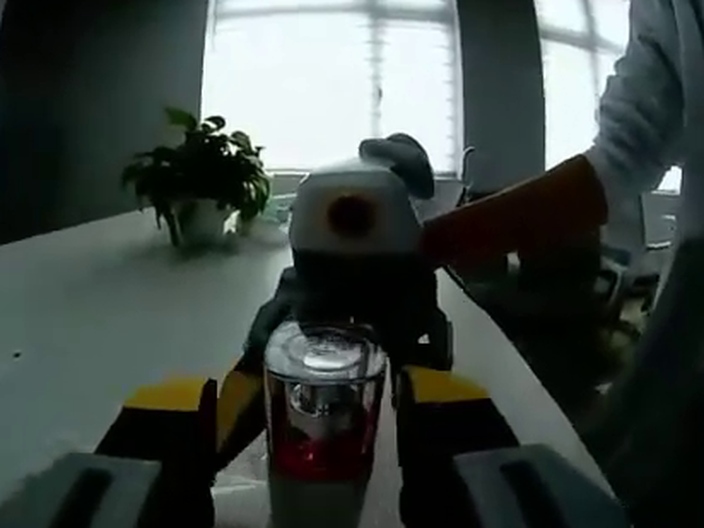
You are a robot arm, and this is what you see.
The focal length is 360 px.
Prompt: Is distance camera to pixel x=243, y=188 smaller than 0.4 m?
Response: No

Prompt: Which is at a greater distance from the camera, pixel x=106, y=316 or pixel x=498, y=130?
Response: pixel x=498, y=130

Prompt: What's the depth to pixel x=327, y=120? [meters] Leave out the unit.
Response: 2.23

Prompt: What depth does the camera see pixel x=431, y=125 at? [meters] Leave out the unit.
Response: 2.24

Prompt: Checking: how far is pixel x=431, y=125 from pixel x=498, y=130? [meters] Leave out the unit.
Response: 0.47

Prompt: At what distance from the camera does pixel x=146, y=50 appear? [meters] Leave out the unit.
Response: 1.98

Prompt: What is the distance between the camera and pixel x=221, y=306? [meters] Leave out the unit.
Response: 0.53

